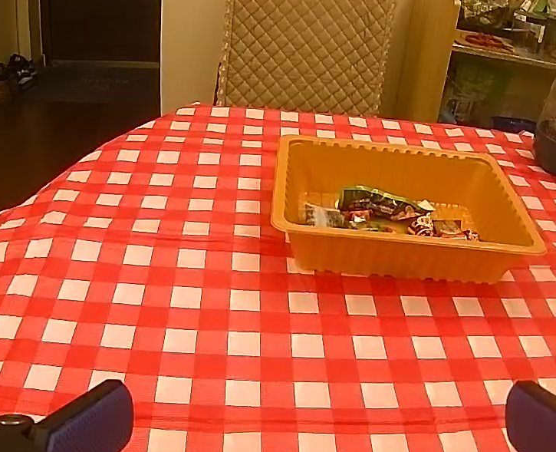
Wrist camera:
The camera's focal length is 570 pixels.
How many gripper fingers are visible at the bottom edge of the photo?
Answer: Two gripper fingers are visible at the bottom edge.
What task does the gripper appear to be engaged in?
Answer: It appears to be picking up small wrapped items from a container or placing them into it.
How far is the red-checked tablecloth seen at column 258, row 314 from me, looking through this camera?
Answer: The range from the camera to the red-checked tablecloth seen at column 258, row 314 is 0.533 metres.
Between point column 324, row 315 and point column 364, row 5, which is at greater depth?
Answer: Between point column 324, row 315 and point column 364, row 5, the one lying at greater depth is point column 364, row 5.
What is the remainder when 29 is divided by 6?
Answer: The remainder is five.
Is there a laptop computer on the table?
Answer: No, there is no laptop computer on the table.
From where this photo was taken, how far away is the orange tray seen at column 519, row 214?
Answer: The photo places the orange tray seen at column 519, row 214 at a depth of 0.596 metres.
